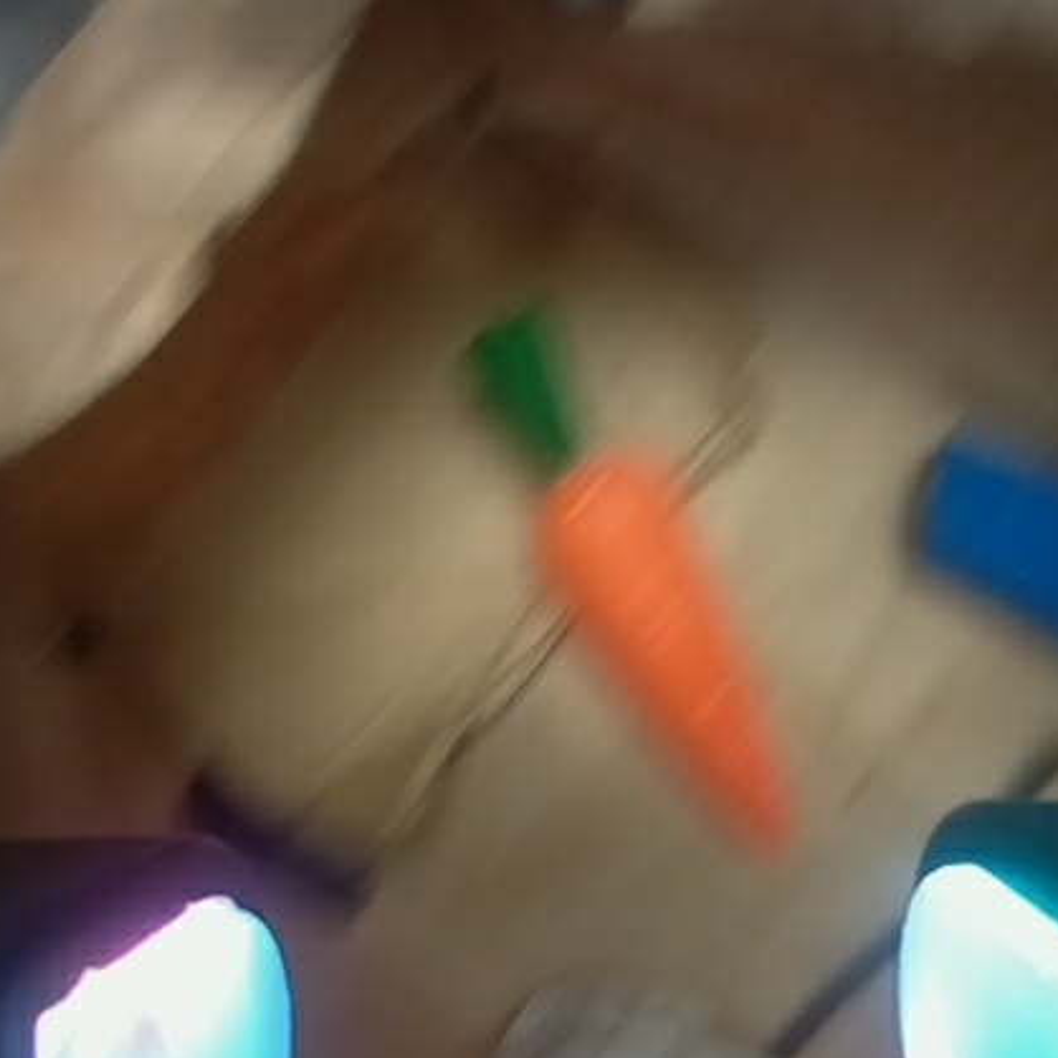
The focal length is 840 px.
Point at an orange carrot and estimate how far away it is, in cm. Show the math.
Pixel: (623, 565)
Endpoints: (616, 680), (733, 634)
Size in pixels = √((733 - 616)² + (680 - 634)²) = 126 px
Actual size ≈ 2.6 cm
Depth = focal length · actual size / size in pixels = 840 · 2.6 / 126 = 17.3 cm
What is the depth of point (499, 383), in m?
0.157
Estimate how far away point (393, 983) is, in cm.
18.8
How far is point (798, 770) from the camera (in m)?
0.185
